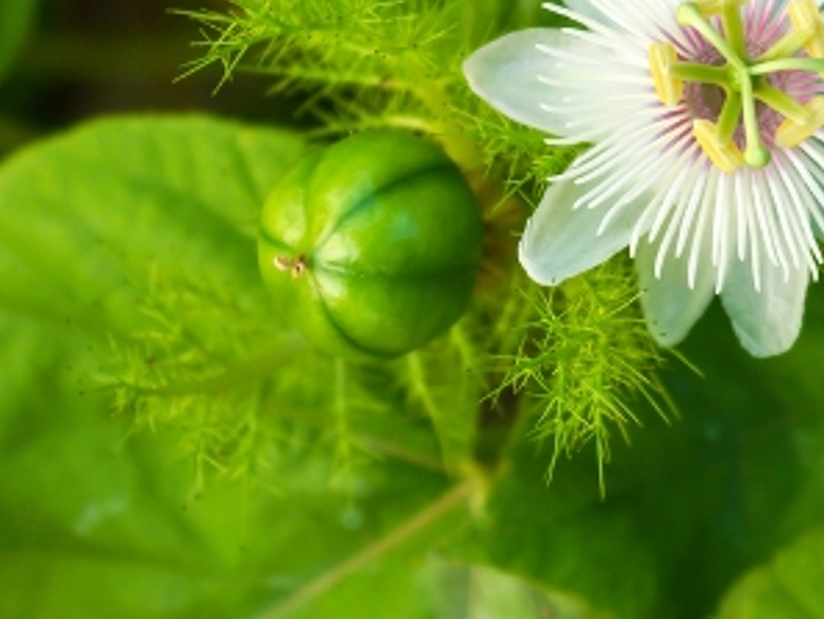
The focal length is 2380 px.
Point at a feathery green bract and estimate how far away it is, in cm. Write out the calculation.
Position in the image: (589, 362)
Edges: (600, 267), (603, 487)
Apparent size = √((603 - 600)² + (487 - 267)²) = 220 px
Actual size ≈ 1.7 cm
Distance = focal length × actual size / apparent size = 2380 × 1.7 / 220 = 18.4 cm
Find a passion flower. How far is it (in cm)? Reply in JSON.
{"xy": [733, 95], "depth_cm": 18.1}
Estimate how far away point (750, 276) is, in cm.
18.6
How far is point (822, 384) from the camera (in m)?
0.220
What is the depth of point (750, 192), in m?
0.183
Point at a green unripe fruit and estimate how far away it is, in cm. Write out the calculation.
Position in the image: (370, 245)
Edges: (309, 340), (436, 148)
Apparent size = √((436 - 309)² + (340 - 148)²) = 230 px
Actual size ≈ 1.8 cm
Distance = focal length × actual size / apparent size = 2380 × 1.8 / 230 = 18.6 cm
